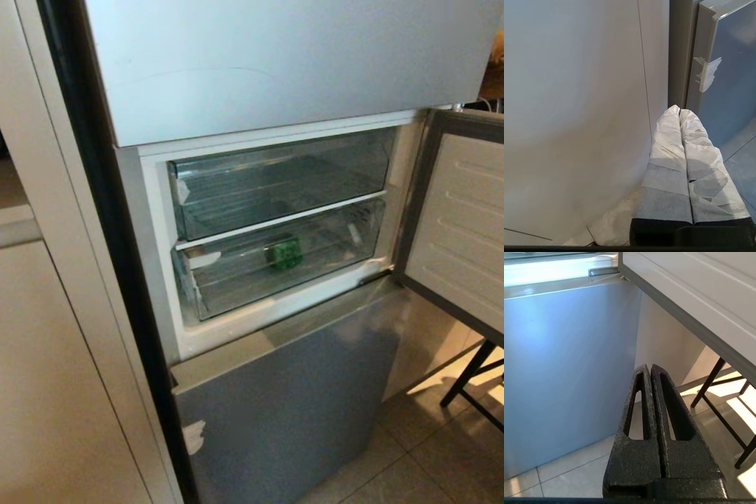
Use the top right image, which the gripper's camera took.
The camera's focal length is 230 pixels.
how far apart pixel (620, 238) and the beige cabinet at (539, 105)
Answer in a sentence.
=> The direct distance between pixel (620, 238) and the beige cabinet at (539, 105) works out to 777 mm.
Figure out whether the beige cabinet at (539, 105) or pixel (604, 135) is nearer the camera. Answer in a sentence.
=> Depth-wise, of pixel (604, 135) and the beige cabinet at (539, 105), the nearer is the beige cabinet at (539, 105).
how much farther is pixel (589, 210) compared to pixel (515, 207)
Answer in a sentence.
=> Taking pixel (515, 207) as the reference, pixel (589, 210) is farther away by 313 mm.
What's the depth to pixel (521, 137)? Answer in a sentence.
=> From the look of it, pixel (521, 137) is 404 mm from the camera.
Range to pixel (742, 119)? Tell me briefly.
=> Measured from the camera, pixel (742, 119) is 976 mm away.
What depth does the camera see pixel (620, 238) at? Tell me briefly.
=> Pixel (620, 238) is at a depth of 958 mm.
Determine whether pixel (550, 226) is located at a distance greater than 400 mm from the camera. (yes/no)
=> Yes.
